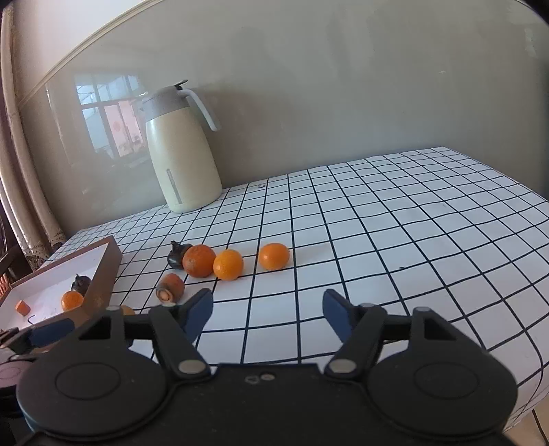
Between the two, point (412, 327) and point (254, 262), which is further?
point (254, 262)

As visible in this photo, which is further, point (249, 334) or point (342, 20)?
point (342, 20)

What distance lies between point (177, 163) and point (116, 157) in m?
0.277

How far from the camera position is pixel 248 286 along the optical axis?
0.901 ft

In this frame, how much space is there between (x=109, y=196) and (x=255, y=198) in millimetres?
476

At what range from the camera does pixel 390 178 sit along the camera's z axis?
0.429m

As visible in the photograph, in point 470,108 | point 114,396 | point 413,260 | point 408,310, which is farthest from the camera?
point 470,108

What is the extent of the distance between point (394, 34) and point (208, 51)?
1.465ft

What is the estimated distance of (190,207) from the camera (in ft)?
1.718

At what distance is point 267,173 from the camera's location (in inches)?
23.93

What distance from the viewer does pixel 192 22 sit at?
0.434m

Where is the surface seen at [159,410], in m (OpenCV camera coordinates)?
(-0.023, 0.037, 0.040)

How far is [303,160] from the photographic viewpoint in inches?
23.20

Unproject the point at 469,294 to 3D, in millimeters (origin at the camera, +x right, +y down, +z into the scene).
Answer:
(178, 55, 171)

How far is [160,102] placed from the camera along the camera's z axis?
0.432 meters

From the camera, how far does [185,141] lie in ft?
1.557

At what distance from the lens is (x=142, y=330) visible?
0.079 metres

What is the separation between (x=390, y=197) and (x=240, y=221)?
250 mm

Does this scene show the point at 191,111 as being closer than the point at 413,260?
No

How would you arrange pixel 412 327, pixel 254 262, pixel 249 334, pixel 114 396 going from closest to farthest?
pixel 114 396
pixel 412 327
pixel 249 334
pixel 254 262

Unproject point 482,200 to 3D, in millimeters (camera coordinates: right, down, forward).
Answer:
(320, -48, 283)

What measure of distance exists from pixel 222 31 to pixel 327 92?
11.26 inches

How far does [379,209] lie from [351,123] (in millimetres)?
298
